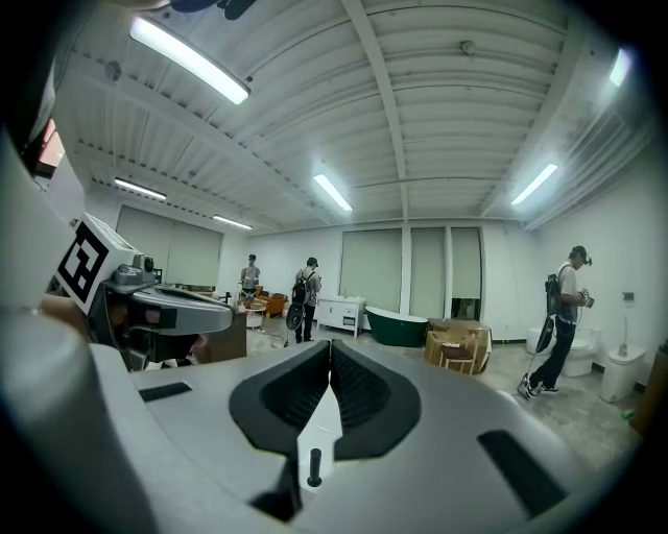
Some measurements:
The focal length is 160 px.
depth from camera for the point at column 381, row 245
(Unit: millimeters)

3751

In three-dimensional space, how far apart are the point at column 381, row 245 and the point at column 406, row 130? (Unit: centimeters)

262.3

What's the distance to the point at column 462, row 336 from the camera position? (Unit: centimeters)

166.8

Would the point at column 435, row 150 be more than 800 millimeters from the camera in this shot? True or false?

true

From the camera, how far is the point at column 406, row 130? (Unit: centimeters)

136.8

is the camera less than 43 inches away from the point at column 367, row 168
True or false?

false

